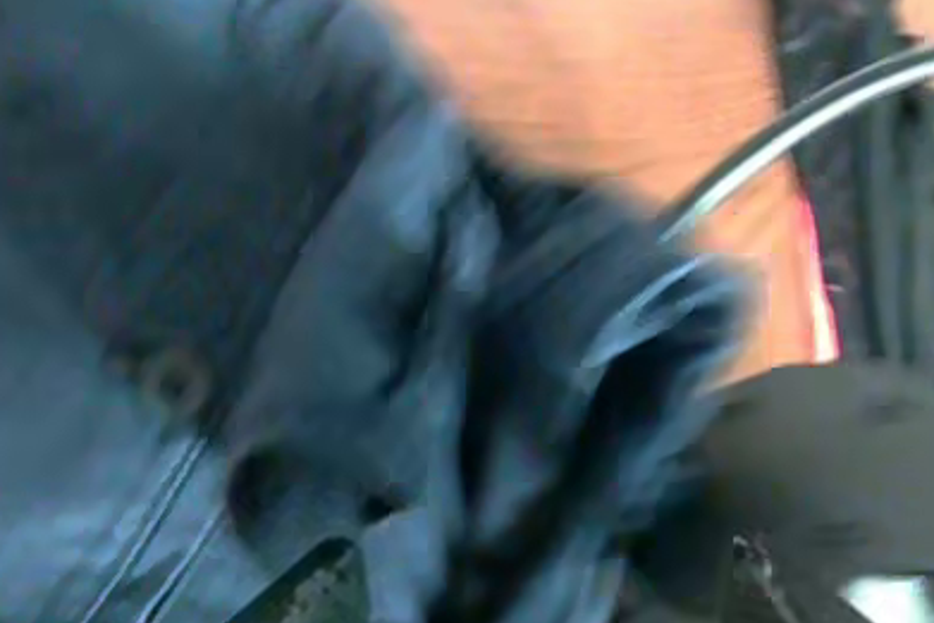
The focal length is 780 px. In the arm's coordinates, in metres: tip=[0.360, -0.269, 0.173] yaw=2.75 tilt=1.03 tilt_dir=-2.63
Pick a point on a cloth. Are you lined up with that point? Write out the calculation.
Cloth: at (204, 328)
Spot straight below the gripper: (82, 541)
Gap right in the image: about 0.023 m
Gap up in the image: about 0.063 m
Image right, in the arm's axes = (cos(yaw), sin(yaw)) = (cos(2.75), sin(2.75)) = (-0.924, 0.382)
Image up, in the arm's axes = (-sin(yaw), cos(yaw)) = (-0.382, -0.924)
Move = gap right * image right + gap up * image up = 0.023 * (-0.924, 0.382) + 0.063 * (-0.382, -0.924) = (-0.045, -0.049) m
Target = tip + move = (0.360, -0.269) + (-0.045, -0.049) = (0.315, -0.318) m
Length of the move = sqrt((-0.045)^2 + (-0.049)^2) = 0.067 m
Lined up (within 0.02 m)? 0.067 >= 0.02, so no
